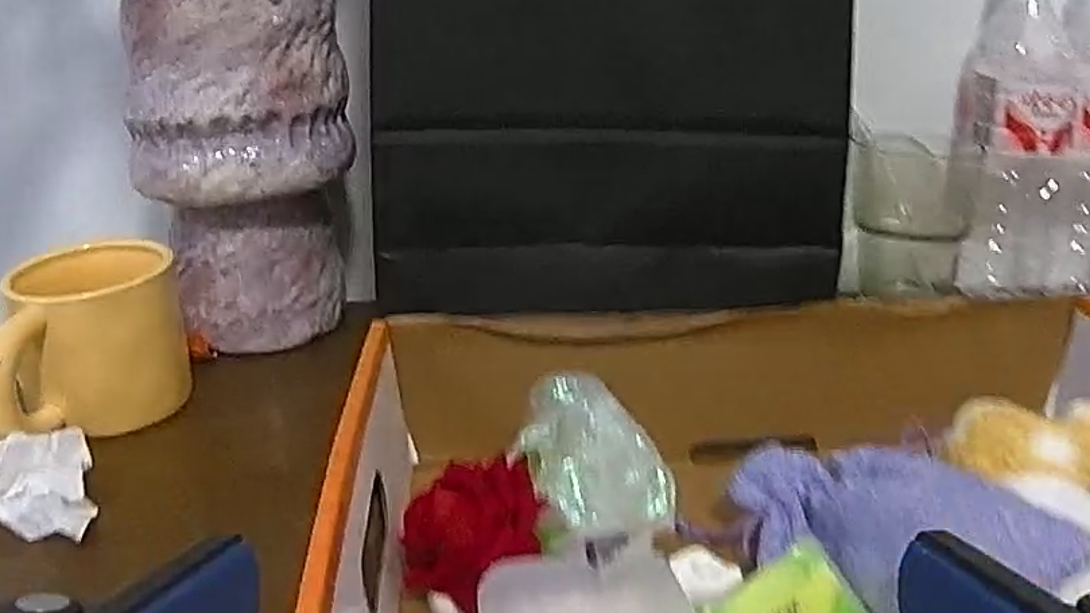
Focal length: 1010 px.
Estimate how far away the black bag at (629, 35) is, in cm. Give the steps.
Physical size ~ 25.0 cm
Opposite edges: (371, 33), (851, 38)
Size in pixels = sqrt((851 - 371)**2 + (38 - 33)**2) = 480 px
Depth = focal length * physical size / size in pixels = 1010 * 25.0 / 480 = 52.6 cm
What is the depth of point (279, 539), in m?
0.39
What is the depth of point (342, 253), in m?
0.63
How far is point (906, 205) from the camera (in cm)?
62.3
